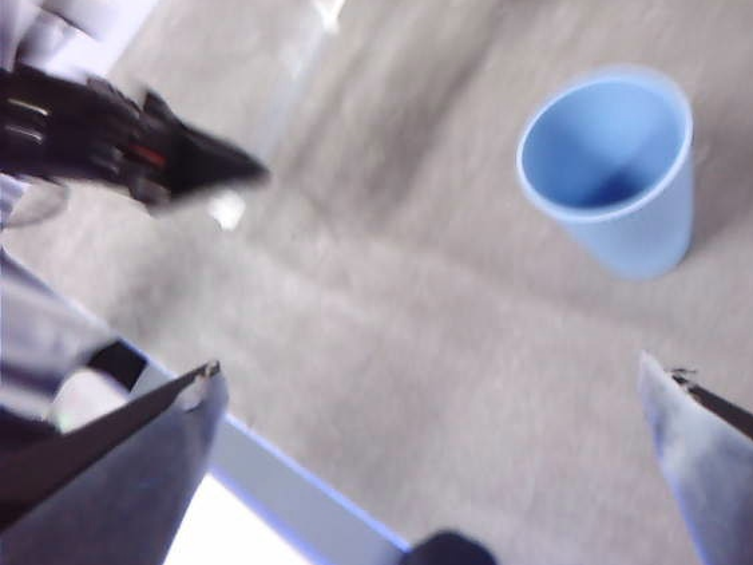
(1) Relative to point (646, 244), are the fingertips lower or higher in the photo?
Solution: Lower
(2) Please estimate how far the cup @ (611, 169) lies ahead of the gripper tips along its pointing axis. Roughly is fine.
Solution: Roughly 23 cm
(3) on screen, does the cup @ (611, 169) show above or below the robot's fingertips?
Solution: Above
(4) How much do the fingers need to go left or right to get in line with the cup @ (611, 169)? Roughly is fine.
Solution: 10 cm right
